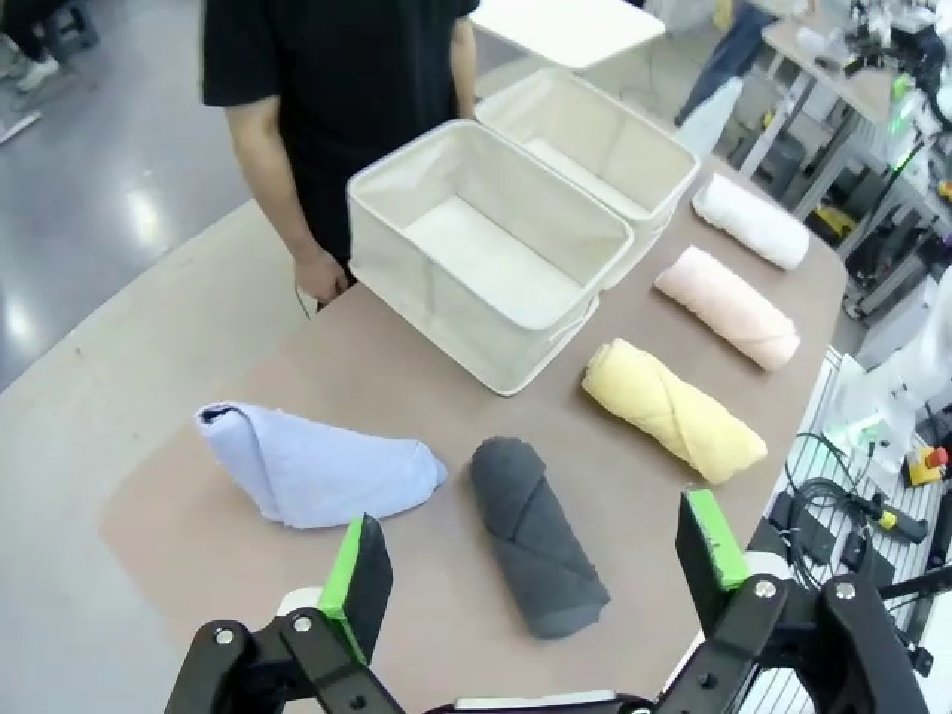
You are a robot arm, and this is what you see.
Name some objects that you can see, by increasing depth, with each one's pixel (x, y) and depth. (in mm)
light blue folded towel: [298, 472], 426 mm
dark gray rolled towel: [551, 579], 474 mm
yellow rolled towel: [625, 380], 598 mm
pink rolled towel: [698, 281], 700 mm
beige fabric storage bin: [473, 240], 739 mm
beige fabric storage bin: [635, 167], 792 mm
white rolled towel: [766, 229], 796 mm
white table: [571, 34], 1153 mm
white table: [867, 92], 1469 mm

